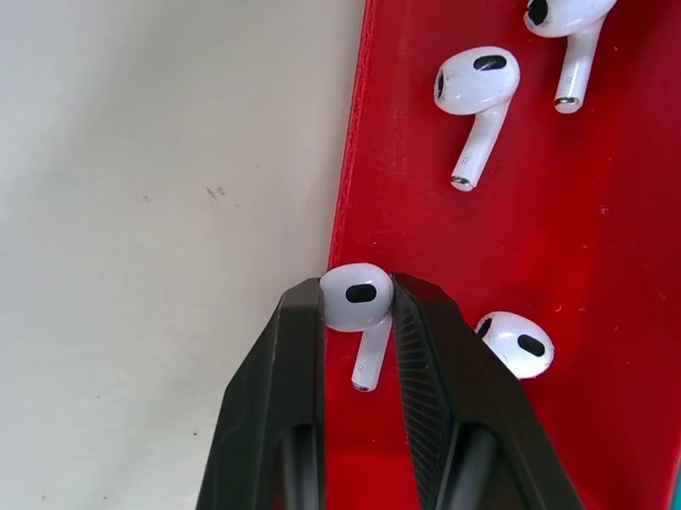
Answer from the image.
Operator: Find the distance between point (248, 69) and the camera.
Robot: 10.3cm
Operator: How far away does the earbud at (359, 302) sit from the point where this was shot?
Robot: 9.5cm
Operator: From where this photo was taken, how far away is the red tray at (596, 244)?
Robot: 11.4cm
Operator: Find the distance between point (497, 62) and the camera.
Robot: 9.0cm
